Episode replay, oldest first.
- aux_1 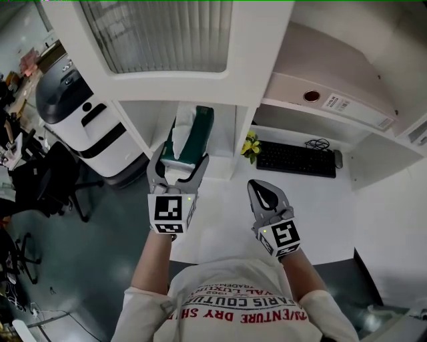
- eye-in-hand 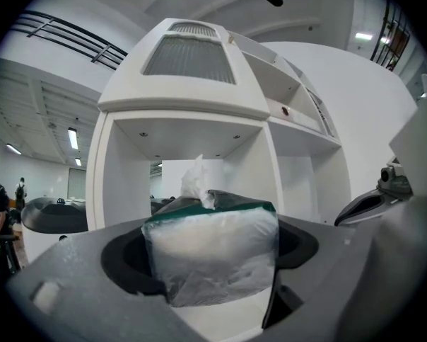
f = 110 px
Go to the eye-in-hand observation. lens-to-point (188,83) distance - 13.4 centimetres
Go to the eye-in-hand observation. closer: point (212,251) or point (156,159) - point (212,251)
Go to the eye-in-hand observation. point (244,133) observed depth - 20.8 centimetres
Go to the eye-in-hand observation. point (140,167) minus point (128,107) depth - 11.5 centimetres
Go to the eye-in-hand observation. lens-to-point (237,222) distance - 7.3 centimetres
